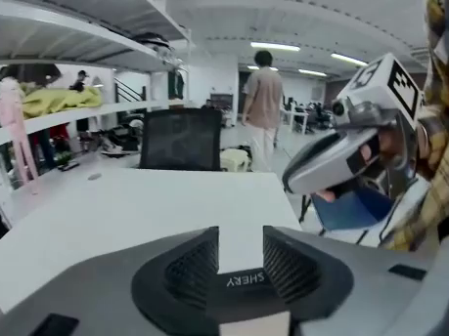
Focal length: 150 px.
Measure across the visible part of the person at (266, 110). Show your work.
Physical size ~ 42.8 cm
Edges: (244, 109), (280, 112)
Apparent size = sqrt((280 - 244)**2 + (112 - 109)**2) = 36 px
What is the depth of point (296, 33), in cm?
293.9
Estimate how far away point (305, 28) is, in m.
2.627
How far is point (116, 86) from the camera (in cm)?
292.7
